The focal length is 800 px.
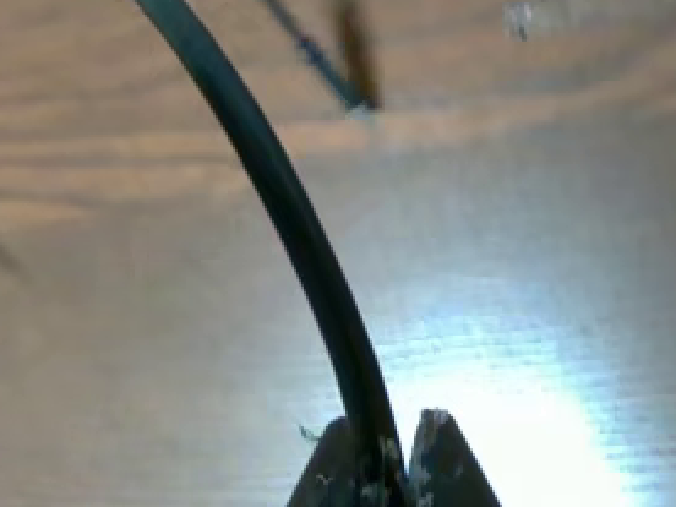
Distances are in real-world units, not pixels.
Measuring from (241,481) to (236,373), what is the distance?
54mm

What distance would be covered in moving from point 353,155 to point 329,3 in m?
0.063

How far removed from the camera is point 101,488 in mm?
415

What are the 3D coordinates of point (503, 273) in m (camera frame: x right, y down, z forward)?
(0.067, 0.008, 0.321)

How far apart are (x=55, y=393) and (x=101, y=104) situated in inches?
5.88

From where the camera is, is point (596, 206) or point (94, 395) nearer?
point (596, 206)

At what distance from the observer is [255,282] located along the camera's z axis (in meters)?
0.360

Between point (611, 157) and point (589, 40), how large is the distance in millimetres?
45

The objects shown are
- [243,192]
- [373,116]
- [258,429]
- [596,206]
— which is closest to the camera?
[596,206]

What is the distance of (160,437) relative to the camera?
0.396 meters

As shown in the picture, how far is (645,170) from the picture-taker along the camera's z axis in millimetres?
294

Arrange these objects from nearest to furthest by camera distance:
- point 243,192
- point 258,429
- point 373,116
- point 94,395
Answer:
point 373,116, point 243,192, point 258,429, point 94,395

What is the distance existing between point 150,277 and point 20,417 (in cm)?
11.4

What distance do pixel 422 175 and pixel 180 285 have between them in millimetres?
127

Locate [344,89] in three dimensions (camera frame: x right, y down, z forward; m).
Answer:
(0.003, -0.068, 0.327)

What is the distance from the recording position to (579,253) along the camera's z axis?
310 millimetres

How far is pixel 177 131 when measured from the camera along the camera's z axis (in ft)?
1.172

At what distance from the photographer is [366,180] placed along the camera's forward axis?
1.090ft

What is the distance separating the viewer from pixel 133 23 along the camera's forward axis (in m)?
0.353

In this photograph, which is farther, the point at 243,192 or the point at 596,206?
the point at 243,192

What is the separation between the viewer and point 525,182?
0.311m

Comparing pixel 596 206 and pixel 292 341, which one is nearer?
pixel 596 206

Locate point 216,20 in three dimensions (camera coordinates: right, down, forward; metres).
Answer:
(-0.052, -0.101, 0.340)
